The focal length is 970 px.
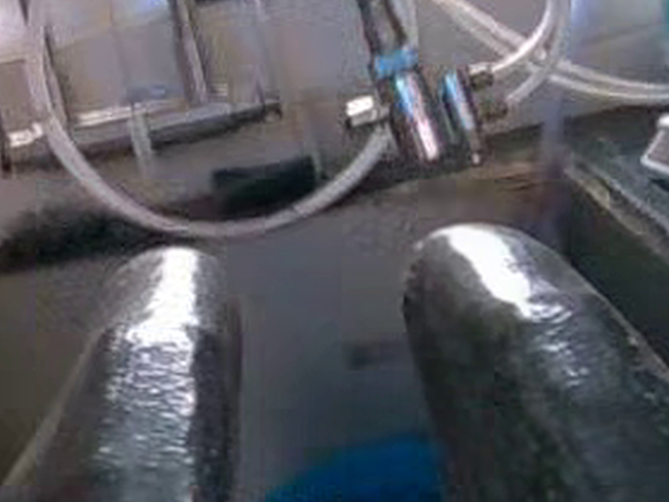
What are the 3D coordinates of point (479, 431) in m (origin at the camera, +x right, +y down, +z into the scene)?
(0.011, 0.014, 0.075)

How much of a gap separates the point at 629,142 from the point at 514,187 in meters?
0.073

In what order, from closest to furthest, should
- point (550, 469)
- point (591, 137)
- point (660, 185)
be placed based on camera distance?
point (550, 469) < point (660, 185) < point (591, 137)

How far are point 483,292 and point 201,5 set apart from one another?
56.0 centimetres

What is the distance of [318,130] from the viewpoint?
62.7cm

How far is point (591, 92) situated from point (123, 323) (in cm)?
50.4

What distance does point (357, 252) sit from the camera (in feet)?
1.985

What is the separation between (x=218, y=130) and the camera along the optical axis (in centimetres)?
60.4

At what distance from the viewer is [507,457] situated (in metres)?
0.069

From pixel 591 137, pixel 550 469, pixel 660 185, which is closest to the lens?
pixel 550 469

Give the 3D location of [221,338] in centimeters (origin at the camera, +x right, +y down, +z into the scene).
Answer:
(-1.0, 0.7, 8.0)

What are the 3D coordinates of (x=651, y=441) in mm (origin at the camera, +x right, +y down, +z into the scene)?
(20, 12, 65)

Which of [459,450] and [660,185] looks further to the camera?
[660,185]

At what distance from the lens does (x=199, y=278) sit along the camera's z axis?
8.9 centimetres

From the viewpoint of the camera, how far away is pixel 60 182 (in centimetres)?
64.0

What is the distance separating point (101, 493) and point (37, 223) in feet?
1.998

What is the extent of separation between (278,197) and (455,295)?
0.514m

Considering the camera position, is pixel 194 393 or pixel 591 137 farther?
pixel 591 137

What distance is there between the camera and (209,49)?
1.992 ft

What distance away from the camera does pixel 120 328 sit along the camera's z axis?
0.077 meters

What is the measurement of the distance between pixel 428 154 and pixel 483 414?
0.367m

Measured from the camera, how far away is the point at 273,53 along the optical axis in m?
0.620
